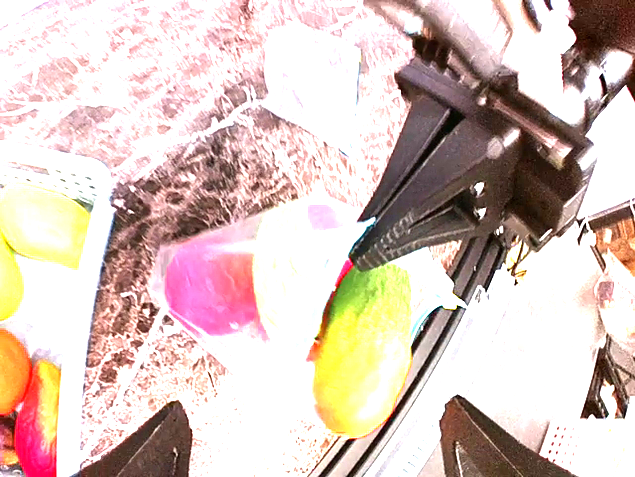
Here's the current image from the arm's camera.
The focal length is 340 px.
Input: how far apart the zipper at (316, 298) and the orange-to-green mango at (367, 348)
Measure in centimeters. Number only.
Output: 5.1
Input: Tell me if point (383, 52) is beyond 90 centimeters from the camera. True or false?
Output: false
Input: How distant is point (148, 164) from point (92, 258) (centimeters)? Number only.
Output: 12.9
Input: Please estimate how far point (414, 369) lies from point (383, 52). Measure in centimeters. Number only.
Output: 49.9
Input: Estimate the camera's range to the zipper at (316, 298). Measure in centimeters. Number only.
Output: 13.7
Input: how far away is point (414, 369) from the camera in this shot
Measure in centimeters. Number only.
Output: 37.3
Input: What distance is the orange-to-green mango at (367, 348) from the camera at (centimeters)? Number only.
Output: 16.6
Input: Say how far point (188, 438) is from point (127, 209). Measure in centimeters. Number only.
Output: 27.4
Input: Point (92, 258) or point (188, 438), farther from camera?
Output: point (92, 258)
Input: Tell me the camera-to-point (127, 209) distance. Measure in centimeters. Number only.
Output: 30.5
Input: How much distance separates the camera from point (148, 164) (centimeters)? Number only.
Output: 32.5
